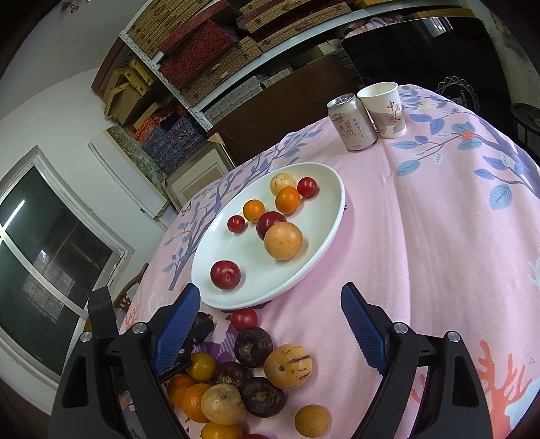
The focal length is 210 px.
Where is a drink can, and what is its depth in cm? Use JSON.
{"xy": [347, 113], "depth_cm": 27.2}
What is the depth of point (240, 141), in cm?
113.8
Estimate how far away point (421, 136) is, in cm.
23.0
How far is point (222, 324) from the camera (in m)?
0.244
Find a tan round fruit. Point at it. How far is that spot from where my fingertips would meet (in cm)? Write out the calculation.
Where the fingertips would meet: at (273, 287), depth ≈ 12.9 cm
Tan round fruit: at (284, 239), depth ≈ 22.3 cm
Ahead = object depth − fingertip depth = 22.3 − 12.9 = 9.4 cm
Right of the fingertips ≈ 1.2 cm
Down from the fingertips ≈ -2.6 cm
Total distance = √(ahead² + right² + down²) = √(9.4² + 1.2² + (-2.6)²) = 9.8 cm
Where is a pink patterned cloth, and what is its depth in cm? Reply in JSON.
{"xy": [437, 239], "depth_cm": 14.2}
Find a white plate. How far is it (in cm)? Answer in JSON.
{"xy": [267, 278], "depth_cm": 24.5}
